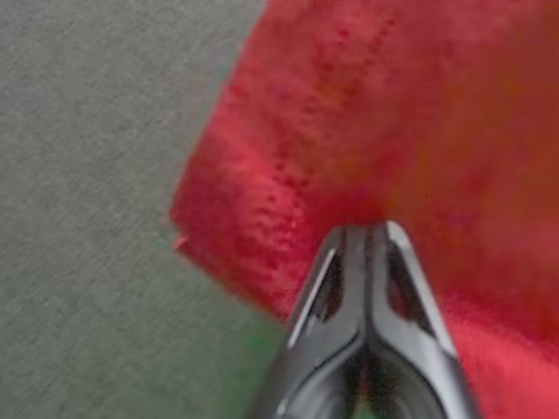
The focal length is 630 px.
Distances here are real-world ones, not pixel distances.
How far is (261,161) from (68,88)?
109 millimetres

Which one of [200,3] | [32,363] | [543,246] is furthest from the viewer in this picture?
[200,3]

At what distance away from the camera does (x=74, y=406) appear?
0.542 ft

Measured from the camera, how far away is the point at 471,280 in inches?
4.75

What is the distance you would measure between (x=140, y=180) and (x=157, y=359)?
52mm

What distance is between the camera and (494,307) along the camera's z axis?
0.119m

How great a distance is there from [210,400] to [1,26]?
0.163m

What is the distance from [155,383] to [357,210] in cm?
7.0

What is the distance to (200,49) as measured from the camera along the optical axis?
0.199 metres

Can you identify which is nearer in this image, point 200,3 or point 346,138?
point 346,138

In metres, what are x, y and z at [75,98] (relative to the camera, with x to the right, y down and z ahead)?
(-0.064, -0.035, 0.208)

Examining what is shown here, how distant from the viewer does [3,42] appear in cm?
23.3

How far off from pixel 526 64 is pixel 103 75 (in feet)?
0.447

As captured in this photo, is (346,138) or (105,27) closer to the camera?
(346,138)

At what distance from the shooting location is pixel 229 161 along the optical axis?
0.128 metres

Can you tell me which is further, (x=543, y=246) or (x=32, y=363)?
(x=32, y=363)

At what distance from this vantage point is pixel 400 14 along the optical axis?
0.130 metres

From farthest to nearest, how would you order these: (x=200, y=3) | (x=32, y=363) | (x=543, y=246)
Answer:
(x=200, y=3)
(x=32, y=363)
(x=543, y=246)

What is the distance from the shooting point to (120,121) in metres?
0.197

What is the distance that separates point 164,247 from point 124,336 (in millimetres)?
25

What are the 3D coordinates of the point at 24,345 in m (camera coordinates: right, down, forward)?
(-0.067, 0.036, 0.178)

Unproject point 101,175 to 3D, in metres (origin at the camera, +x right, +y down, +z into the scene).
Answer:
(-0.051, -0.010, 0.191)

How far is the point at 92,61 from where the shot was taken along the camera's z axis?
21.2 centimetres
